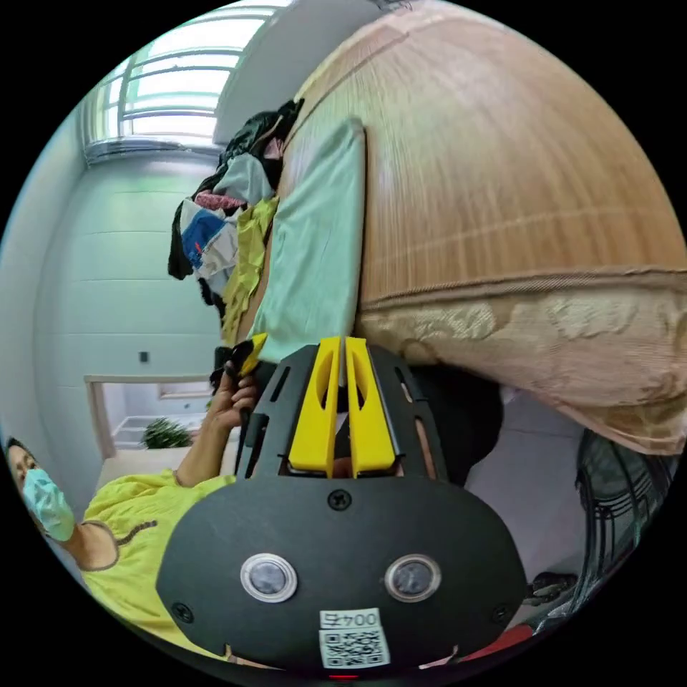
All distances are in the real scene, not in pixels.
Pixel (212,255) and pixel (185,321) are 64.0 inches apart.
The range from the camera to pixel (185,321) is 72.4 inches.
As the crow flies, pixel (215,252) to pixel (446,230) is 36.5 inches.
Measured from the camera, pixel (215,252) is 28.4 inches away.
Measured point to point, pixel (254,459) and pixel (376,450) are 1.7 inches apart.
